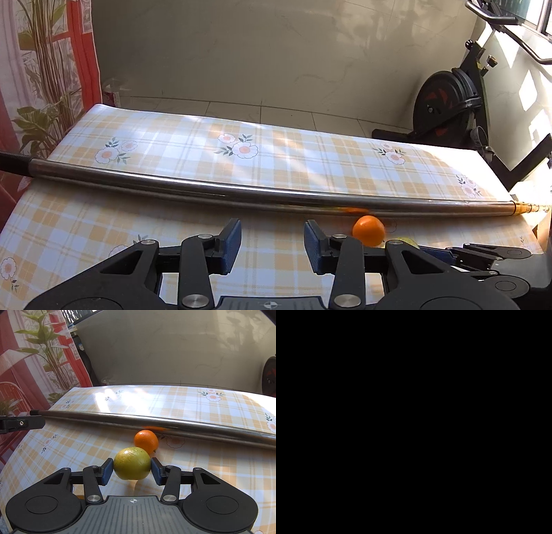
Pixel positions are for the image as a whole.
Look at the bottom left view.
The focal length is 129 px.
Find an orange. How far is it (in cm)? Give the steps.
Position in the image: (146, 441)
Endpoints: (136, 434), (157, 447)
Size in pixels = √((157 - 136)² + (447 - 434)²) = 25 px
True size ≈ 3.9 cm
Depth = focal length × true size / size in pixels = 129 × 3.9 / 25 = 20.1 cm
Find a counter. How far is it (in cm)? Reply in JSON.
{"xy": [69, 456], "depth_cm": 24.6}
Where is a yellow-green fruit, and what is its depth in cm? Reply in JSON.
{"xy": [132, 463], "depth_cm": 12.7}
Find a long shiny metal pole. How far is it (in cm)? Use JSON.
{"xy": [155, 422], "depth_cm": 21.2}
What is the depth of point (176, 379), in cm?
122.4
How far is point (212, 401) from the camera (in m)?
0.251
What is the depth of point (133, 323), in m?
0.940
